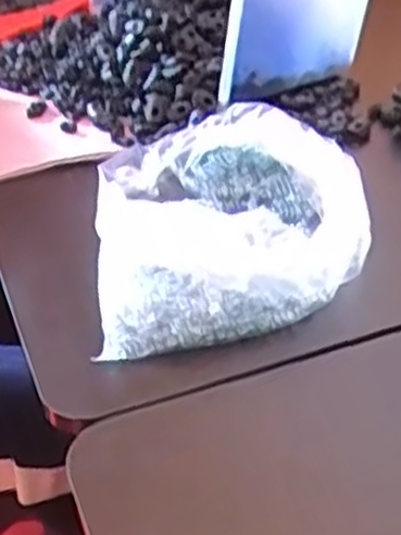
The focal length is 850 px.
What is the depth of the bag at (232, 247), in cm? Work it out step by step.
Edges: (95, 231), (370, 231)
Actual size ≈ 18.8 cm
Size in pixels = 370 − 95 = 275 px
Distance = focal length × actual size ÷ size in pixels = 850 × 18.8 ÷ 275 = 58.1 cm
